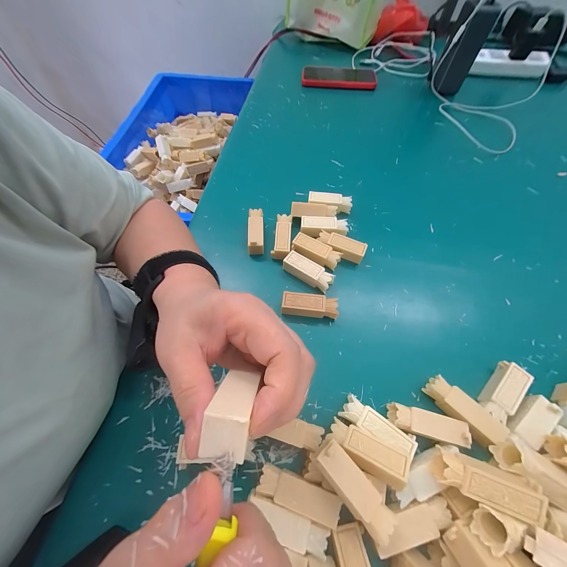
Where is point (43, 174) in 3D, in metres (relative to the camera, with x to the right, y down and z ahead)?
(-0.166, -0.075, 0.166)

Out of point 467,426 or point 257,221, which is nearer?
point 467,426

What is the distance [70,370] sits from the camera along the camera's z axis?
17.3 cm

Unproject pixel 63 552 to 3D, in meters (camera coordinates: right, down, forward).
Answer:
(-0.157, 0.192, 0.172)

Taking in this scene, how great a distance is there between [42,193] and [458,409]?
1.209ft

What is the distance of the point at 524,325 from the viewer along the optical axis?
27.3 centimetres

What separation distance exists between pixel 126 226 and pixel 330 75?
27.89 inches

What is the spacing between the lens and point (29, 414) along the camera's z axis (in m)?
0.154

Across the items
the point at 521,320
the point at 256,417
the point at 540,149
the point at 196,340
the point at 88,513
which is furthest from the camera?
the point at 540,149

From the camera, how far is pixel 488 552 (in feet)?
0.508

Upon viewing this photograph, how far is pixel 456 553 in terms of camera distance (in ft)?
0.536

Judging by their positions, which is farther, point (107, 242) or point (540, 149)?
point (540, 149)

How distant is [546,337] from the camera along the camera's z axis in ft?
0.870

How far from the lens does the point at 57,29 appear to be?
96.6cm

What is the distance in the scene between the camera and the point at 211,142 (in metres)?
0.564

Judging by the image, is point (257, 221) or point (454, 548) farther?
point (257, 221)

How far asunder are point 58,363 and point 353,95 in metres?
0.726

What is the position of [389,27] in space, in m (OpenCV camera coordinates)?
(0.303, -0.729, 0.685)

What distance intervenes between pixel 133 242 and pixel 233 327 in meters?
0.191

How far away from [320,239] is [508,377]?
0.758 ft

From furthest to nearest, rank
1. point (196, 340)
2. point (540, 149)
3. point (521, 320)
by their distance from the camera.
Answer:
point (540, 149) → point (521, 320) → point (196, 340)

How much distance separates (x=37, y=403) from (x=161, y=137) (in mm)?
591

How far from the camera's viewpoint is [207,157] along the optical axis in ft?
1.788
